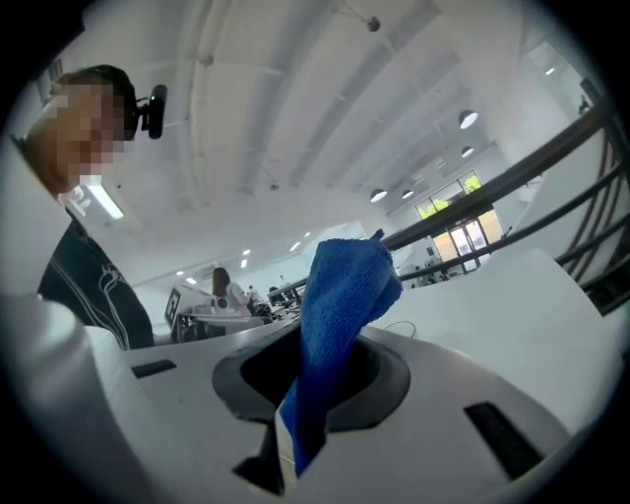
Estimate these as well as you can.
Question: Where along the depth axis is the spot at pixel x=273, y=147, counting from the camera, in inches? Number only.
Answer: 111.1

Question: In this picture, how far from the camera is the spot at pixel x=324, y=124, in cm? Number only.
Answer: 283.6

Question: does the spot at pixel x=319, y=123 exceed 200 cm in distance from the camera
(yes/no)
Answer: yes

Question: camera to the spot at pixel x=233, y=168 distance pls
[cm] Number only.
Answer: 275.1

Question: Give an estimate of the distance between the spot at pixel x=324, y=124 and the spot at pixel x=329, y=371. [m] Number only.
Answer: 4.062

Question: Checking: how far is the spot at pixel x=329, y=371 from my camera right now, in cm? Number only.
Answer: 7.5

